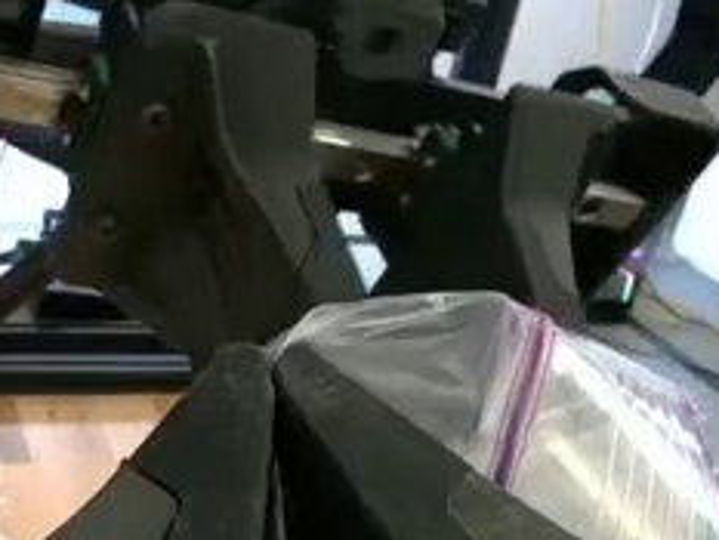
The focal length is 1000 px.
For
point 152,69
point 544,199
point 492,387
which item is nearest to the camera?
point 492,387

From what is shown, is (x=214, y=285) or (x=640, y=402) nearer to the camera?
(x=640, y=402)

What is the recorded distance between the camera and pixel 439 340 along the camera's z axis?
0.352ft

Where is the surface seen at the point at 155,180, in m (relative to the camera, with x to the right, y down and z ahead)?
(-0.034, -0.015, 0.163)

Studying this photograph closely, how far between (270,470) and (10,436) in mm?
611

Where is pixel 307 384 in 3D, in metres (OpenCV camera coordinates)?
(-0.005, 0.010, 0.093)

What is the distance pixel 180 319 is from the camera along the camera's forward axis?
16.9 centimetres

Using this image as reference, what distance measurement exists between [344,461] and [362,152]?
0.125m

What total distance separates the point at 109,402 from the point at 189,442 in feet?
2.149

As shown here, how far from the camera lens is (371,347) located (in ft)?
0.349

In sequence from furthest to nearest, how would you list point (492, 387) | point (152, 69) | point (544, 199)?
point (544, 199) → point (152, 69) → point (492, 387)

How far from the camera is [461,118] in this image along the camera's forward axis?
20.6 cm

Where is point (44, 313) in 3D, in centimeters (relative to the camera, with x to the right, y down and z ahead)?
(-25.0, 3.5, 76.7)

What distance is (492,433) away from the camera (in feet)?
0.334

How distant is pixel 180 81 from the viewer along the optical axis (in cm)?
15.3

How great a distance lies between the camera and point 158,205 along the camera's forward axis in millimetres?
166

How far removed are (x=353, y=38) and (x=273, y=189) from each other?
0.044 meters

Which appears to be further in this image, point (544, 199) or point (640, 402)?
point (544, 199)

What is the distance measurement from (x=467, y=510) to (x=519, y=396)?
3.6cm

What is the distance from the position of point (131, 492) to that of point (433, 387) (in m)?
0.042

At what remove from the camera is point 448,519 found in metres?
0.068

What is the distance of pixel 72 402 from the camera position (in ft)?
2.272

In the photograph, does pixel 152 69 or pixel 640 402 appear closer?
pixel 640 402
